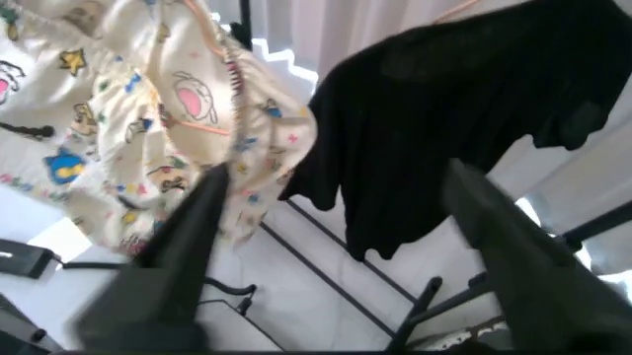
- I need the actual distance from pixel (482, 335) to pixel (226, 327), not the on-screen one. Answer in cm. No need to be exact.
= 60
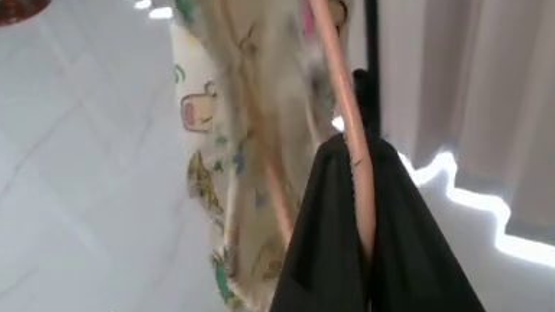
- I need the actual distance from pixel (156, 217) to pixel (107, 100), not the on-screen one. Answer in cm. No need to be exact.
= 69
